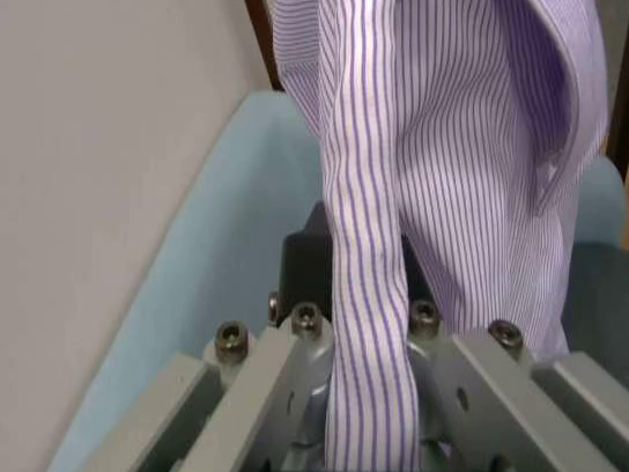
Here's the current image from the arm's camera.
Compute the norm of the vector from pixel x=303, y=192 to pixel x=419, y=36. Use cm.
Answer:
65.4 cm.
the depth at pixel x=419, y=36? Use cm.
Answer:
16.2 cm.
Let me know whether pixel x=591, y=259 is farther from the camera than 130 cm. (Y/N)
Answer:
N.
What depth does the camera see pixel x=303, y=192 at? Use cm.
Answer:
81.2 cm.
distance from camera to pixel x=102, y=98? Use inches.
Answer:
19.5 in.
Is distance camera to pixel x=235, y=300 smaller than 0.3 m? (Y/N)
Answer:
N.
